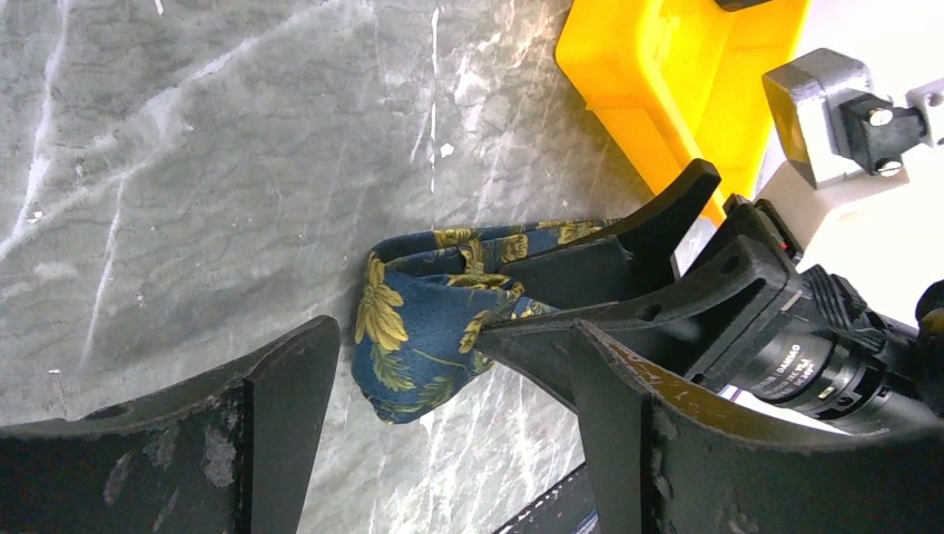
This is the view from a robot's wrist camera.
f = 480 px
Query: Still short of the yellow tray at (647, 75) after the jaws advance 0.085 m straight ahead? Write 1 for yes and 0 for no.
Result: 1
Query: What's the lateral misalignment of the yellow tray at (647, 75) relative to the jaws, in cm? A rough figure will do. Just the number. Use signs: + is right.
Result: 9
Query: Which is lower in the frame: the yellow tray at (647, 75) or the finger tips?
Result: the finger tips
